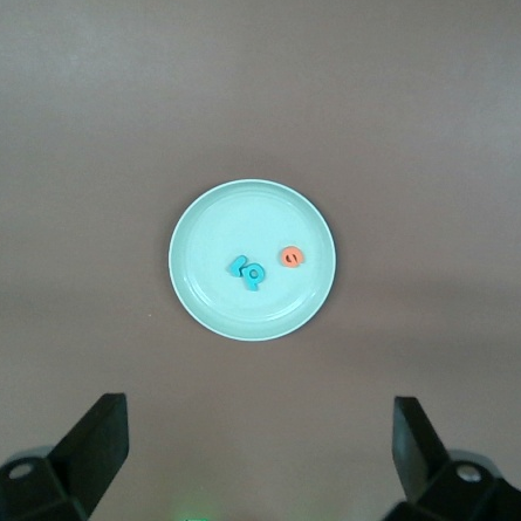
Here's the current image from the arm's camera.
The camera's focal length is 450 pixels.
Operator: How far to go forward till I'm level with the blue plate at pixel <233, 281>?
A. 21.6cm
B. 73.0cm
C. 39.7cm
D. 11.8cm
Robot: C
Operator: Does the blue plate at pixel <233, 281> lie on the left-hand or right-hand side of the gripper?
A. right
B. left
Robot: B
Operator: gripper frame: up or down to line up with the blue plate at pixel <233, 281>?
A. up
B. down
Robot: B
